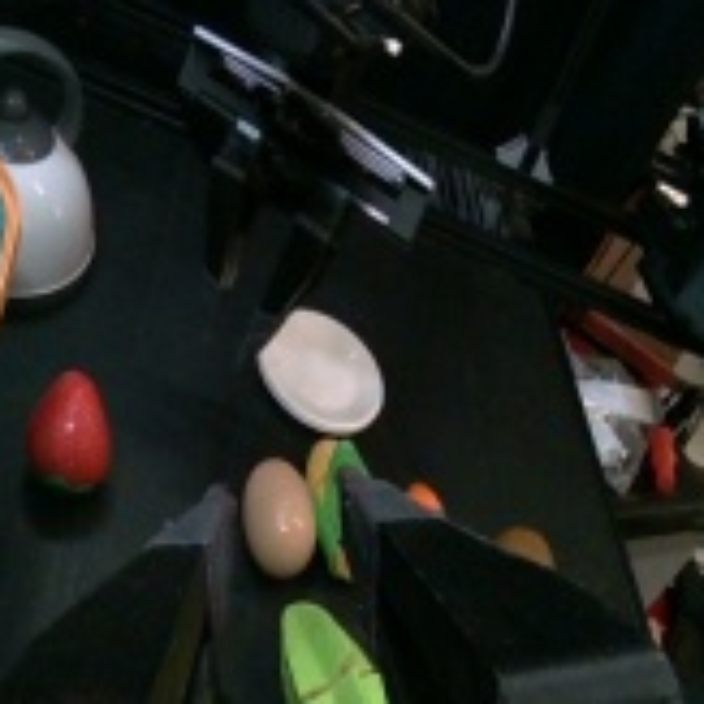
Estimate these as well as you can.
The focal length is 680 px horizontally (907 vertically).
**Question:** Locate a green toy and estimate the distance from the camera (centimeters). (Use 'can't see it' if it's out of view.)
**Answer:** (321,688), 32.4 cm

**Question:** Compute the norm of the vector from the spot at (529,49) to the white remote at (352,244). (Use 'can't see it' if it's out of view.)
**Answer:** can't see it

